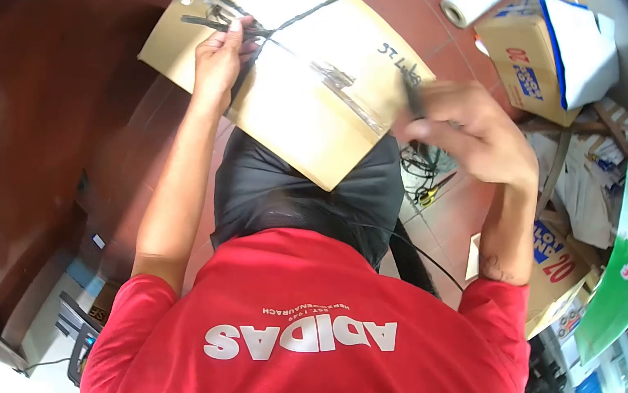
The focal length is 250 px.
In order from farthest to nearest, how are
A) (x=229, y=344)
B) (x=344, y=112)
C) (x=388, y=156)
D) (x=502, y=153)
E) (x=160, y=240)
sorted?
(x=388, y=156) > (x=344, y=112) > (x=160, y=240) > (x=229, y=344) > (x=502, y=153)

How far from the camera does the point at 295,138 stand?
1.402ft

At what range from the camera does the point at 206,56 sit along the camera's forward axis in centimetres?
25.5

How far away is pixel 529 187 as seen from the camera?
16.1 cm

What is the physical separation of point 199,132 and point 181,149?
31 mm

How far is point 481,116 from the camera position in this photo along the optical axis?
0.15 meters

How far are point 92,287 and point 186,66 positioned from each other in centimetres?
128.1

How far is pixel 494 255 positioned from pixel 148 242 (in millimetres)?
443

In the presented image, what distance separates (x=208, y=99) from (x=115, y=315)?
0.873 feet

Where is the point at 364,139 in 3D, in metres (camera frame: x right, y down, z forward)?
(0.088, -0.098, 0.418)

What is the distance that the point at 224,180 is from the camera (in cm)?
49.3

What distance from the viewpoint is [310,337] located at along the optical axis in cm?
19.5

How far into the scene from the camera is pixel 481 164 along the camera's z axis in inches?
6.44

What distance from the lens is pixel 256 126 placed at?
0.42m

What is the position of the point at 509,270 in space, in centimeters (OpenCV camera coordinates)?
(24.7, 8.8, 23.3)

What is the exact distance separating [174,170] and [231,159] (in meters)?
0.23

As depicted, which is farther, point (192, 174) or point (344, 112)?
point (344, 112)

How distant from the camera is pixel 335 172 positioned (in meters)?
0.45

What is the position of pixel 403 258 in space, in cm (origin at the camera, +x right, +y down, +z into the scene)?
(22.3, 15.1, 57.9)

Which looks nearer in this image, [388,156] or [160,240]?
[160,240]

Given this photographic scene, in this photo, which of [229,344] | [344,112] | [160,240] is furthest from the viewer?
[344,112]

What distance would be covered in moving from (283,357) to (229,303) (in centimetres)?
8.8
